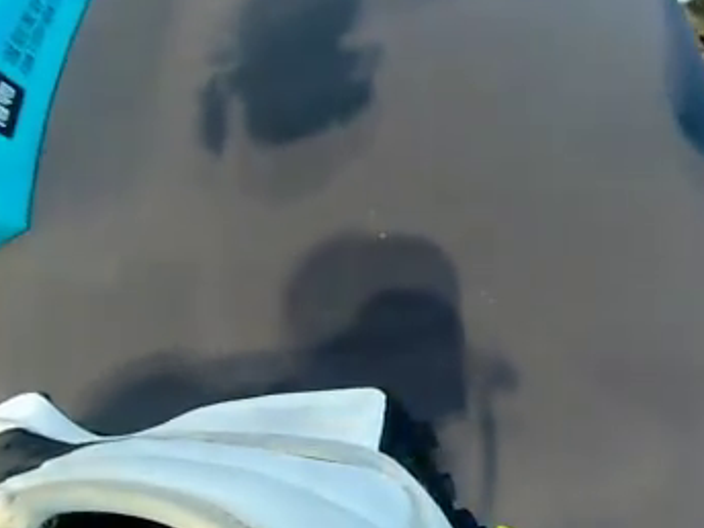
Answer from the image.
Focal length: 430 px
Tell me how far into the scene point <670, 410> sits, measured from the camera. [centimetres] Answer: 24 cm
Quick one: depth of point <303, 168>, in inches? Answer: 12 in
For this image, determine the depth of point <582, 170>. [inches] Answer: 11 in
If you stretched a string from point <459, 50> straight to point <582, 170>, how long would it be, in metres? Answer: 0.13 m
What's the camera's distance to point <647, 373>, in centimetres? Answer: 24 cm
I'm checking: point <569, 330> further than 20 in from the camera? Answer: No
